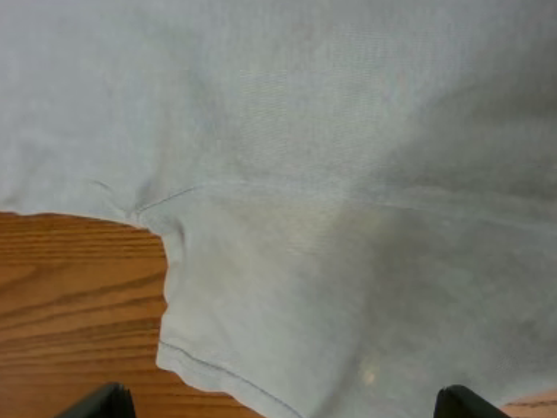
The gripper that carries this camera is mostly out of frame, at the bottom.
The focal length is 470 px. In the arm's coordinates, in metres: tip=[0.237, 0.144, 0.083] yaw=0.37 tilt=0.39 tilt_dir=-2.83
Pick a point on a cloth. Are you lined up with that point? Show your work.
Cloth: at (426, 159)
Going straight down, the gripper lands at: (378, 238)
Offset right in the picture ≈ 0.013 m
Offset up in the picture ≈ 0.031 m
Picture right, in the arm's axes = (cos(yaw), sin(yaw)) = (cos(0.37), sin(0.37)) = (0.932, 0.362)
Picture up, in the arm's axes = (-sin(yaw), cos(yaw)) = (-0.362, 0.932)
Move = offset right × picture right + offset up × picture up = 0.013 × (0.932, 0.362) + 0.031 × (-0.362, 0.932) = (0.001, 0.034) m
Target = tip + move = (0.237, 0.144) + (0.001, 0.034) = (0.238, 0.178) m
Length of the move = √(0.001² + 0.034²) = 0.034 m
Lined up (within 0.02 m)? 0.034 ≥ 0.02, so no
